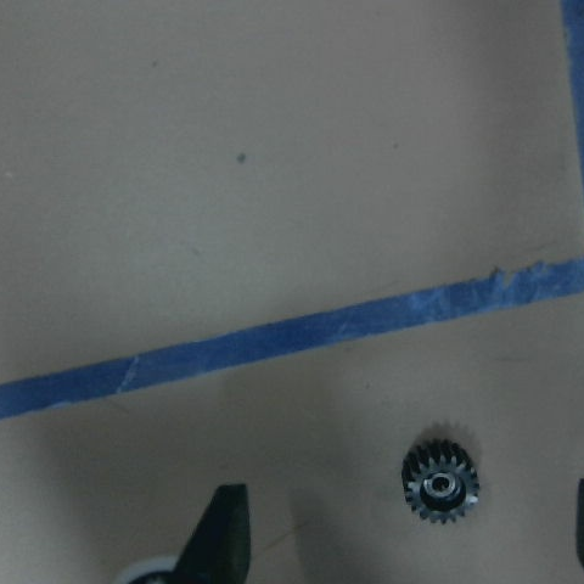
To pick up the bearing gear, how wide is it across, in cm? Format: JSON
Answer:
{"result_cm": 2.2}
